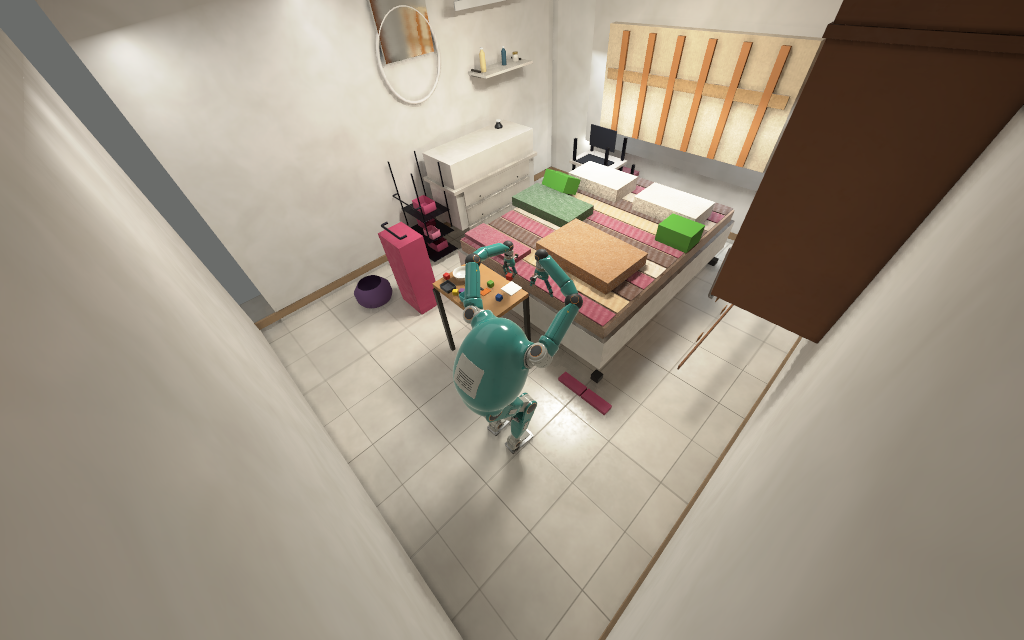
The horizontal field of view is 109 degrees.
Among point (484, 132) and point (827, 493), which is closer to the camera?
point (827, 493)

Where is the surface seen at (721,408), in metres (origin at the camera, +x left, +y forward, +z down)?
(-1.533, 2.673, 0.648)

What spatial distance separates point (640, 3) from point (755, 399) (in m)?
3.559

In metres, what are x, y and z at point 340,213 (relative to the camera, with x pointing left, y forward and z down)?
(1.629, 3.471, -1.012)

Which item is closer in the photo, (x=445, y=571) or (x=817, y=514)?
(x=817, y=514)

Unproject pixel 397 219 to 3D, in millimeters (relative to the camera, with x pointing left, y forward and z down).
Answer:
(1232, 3932, -1082)

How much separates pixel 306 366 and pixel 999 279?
12.044ft

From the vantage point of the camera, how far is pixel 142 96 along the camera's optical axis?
2256 millimetres

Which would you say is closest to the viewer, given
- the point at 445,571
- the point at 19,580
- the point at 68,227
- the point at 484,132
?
the point at 19,580

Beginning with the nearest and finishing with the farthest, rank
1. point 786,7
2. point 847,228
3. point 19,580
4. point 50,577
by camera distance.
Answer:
1. point 19,580
2. point 50,577
3. point 847,228
4. point 786,7

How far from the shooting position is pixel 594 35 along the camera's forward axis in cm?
374.6

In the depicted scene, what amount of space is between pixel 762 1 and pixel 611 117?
54.31 inches

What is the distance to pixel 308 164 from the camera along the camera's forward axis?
3077mm

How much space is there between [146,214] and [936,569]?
2988 millimetres

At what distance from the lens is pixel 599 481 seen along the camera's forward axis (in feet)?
7.812

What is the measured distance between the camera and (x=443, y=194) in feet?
12.228

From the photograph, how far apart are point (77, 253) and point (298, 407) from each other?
1.670 meters

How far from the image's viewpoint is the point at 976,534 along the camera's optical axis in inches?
9.27

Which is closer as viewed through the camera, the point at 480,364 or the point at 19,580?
the point at 19,580

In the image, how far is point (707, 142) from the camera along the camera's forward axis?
3.260 metres

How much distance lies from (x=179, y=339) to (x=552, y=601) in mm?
2093

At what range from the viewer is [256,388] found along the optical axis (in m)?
1.493

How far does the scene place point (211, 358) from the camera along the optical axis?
1174 millimetres
